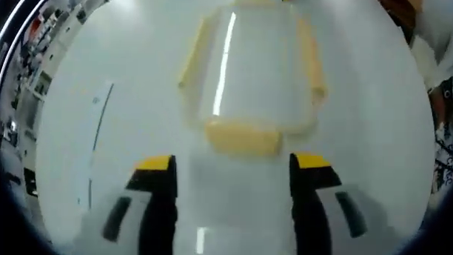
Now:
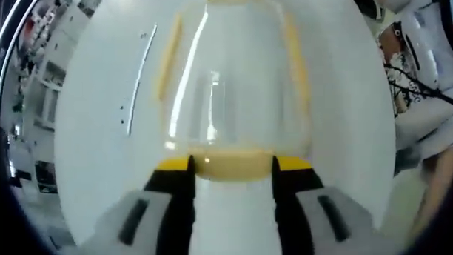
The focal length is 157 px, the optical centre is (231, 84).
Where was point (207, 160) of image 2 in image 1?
moved
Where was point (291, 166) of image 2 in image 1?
on the gripper
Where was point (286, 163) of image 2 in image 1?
on the gripper
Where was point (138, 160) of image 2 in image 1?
out of view
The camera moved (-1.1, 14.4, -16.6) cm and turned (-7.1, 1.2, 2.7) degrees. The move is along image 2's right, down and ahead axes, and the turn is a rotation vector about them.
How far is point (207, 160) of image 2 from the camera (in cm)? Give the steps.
Match in image 1: it moved, so can't triangulate
Estimated depth ≈ 10.5 cm
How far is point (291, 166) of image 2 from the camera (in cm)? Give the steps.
Match in image 1: it moves with the camera, so can't triangulate
Estimated depth ≈ 8.4 cm
